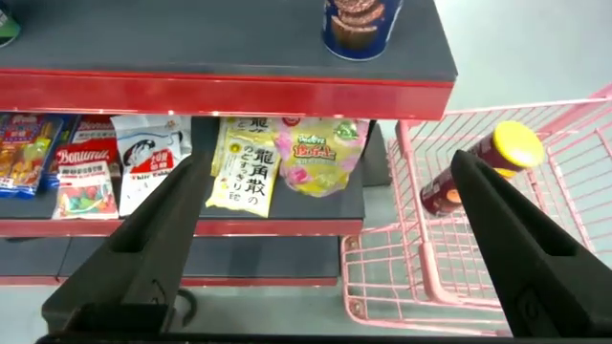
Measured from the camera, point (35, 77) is 27.7cm away.
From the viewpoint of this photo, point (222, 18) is 31.9cm away.
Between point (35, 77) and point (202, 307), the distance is 94.7cm.
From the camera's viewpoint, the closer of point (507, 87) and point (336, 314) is point (336, 314).
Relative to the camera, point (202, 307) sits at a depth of 105.0cm.
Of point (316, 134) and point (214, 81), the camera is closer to point (214, 81).
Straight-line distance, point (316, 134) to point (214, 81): 29.9cm.
